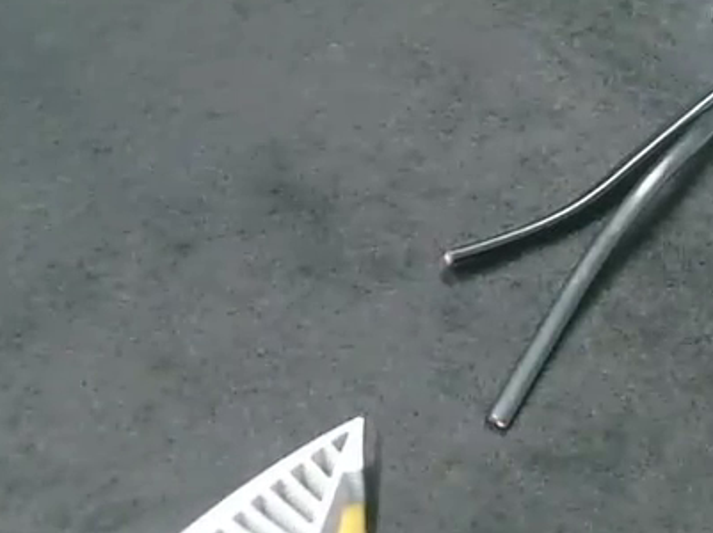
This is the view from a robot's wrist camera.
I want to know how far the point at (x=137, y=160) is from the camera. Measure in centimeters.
20.5 centimeters.

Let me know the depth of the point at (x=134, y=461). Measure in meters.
0.170 meters.

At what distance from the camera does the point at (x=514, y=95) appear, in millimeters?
216 millimeters.

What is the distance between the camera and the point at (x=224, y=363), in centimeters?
18.0 centimeters.

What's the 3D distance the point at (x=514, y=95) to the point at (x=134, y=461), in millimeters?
131 millimeters.

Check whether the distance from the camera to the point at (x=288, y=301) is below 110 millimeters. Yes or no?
No.

